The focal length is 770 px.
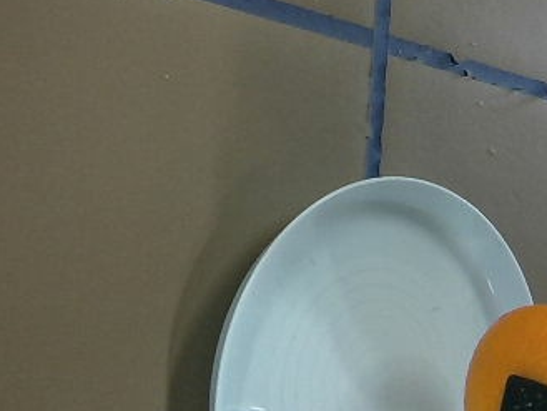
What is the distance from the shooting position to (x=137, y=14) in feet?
0.999

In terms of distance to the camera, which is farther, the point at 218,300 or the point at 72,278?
the point at 218,300

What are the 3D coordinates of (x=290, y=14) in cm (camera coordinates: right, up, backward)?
(0.7, 8.6, -34.4)

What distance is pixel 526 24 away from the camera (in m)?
0.430

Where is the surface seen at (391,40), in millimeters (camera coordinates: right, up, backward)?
(58, 81, -375)

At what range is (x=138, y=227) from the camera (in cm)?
30.4

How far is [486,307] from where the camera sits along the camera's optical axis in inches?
15.74

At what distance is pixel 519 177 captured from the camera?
16.63 inches

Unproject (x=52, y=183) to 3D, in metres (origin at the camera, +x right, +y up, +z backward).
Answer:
(-0.081, 0.008, -0.287)

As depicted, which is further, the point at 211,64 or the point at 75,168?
the point at 211,64

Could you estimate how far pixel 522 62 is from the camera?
1.401ft

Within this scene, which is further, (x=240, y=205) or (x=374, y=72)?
(x=374, y=72)

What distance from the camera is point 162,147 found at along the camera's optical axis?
310mm

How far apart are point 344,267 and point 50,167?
139 millimetres

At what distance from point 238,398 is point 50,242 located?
0.100 metres

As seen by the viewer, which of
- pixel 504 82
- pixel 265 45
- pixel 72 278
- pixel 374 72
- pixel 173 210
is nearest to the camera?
pixel 72 278

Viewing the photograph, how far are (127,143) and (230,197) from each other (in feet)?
0.165

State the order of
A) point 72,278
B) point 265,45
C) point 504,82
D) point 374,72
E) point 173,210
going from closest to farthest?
point 72,278
point 173,210
point 265,45
point 374,72
point 504,82

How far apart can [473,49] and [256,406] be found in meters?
0.216

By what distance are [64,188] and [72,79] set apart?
4.1cm

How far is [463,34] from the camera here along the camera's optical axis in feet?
1.320

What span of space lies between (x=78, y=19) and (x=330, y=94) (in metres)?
0.120

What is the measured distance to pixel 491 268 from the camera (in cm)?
39.5
